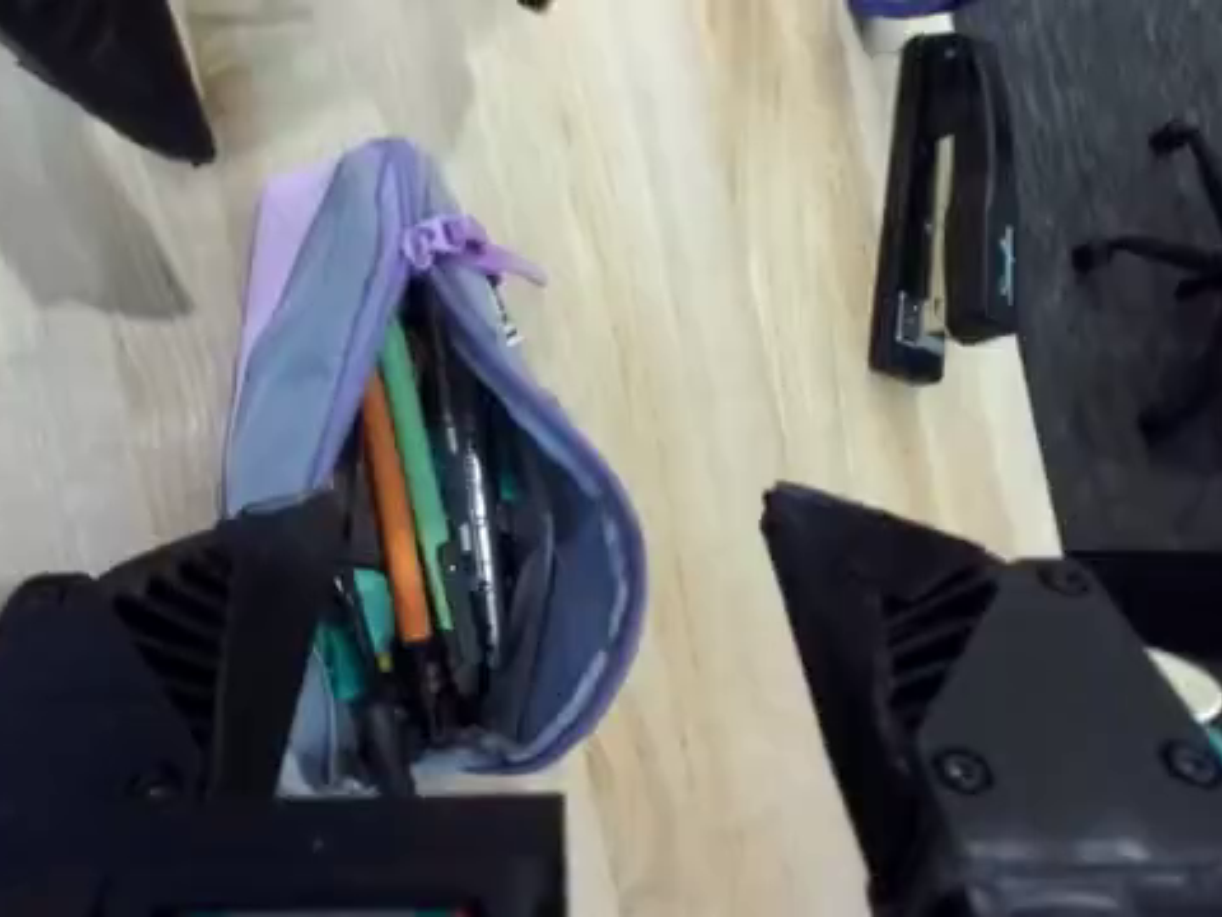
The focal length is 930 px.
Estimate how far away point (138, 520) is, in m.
0.310
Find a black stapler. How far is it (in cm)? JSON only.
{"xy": [948, 263], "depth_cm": 44.0}
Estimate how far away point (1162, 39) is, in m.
2.125
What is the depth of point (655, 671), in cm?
39.4
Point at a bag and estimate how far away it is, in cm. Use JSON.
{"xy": [370, 250], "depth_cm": 26.2}
